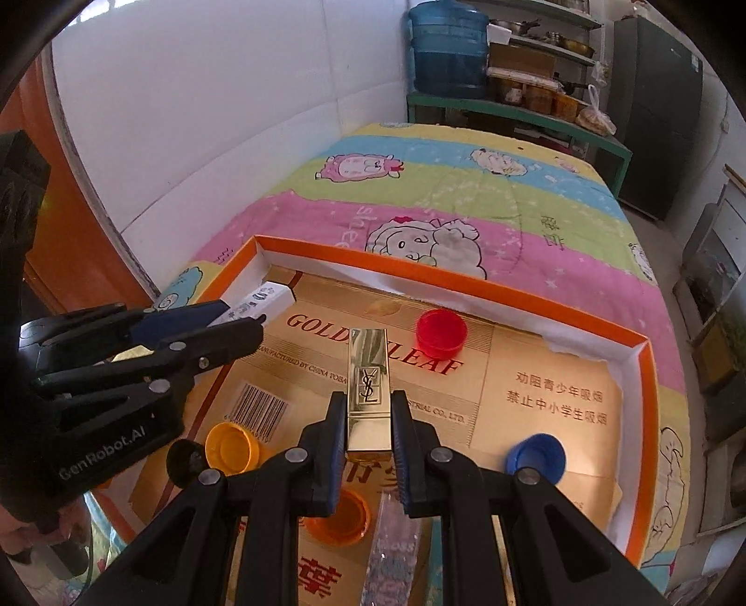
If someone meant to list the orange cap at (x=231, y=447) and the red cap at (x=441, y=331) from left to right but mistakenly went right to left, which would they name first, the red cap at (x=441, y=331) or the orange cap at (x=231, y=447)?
The red cap.
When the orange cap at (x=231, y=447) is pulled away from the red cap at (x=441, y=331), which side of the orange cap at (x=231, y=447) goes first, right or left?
Left.
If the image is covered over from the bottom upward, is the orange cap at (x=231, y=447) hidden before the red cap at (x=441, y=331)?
Yes.
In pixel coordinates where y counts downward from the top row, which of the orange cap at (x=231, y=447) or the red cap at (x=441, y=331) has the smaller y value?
The red cap.
